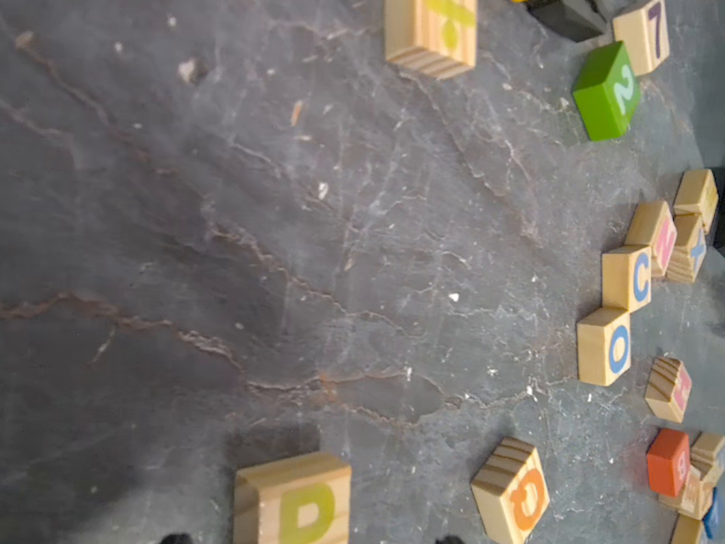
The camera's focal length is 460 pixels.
**The grey floor located at (2, 225) — depth?**
Looks like 8.4 cm.

**What is the true 3D distance from the spot at pixel (259, 467) to the grey floor located at (2, 225)?**
Roughly 8.2 cm in a straight line.

**Tell me how far into the scene the spot at pixel (234, 420) sits, measured from the camera.**
Roughly 11.9 cm from the viewpoint.

**Now determine: the spot at pixel (187, 467) or the spot at pixel (420, 35), which is farther from the camera?**
Looks like the spot at pixel (420, 35).

**Find the depth of the spot at pixel (299, 369).**
13.3 cm.

**Give me the range from the camera to the spot at pixel (259, 467).**
Its depth is about 12.1 cm.

